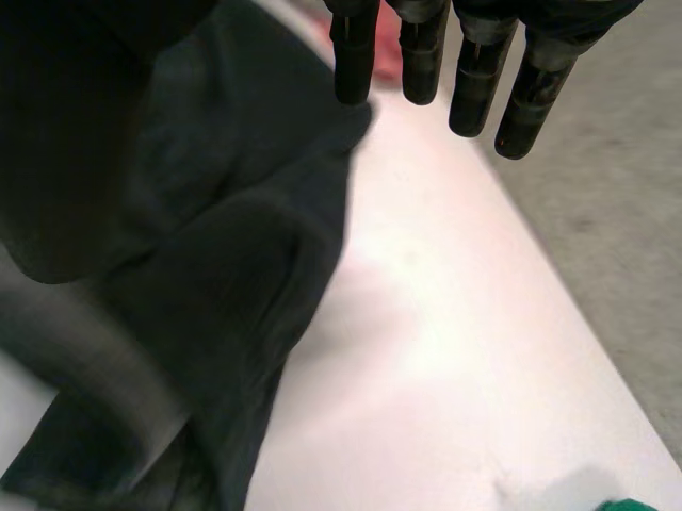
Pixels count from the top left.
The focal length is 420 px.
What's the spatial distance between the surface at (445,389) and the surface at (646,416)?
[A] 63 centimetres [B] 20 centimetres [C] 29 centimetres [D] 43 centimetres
D
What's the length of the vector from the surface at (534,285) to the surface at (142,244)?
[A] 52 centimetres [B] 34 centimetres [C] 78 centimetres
A
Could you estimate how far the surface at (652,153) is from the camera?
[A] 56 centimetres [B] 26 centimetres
A
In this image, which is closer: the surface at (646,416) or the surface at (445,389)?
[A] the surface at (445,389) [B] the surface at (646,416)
A
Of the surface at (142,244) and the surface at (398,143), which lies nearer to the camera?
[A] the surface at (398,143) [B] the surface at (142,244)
B
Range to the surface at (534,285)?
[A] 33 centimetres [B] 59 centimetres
B
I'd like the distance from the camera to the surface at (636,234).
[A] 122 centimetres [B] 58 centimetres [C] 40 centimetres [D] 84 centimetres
B
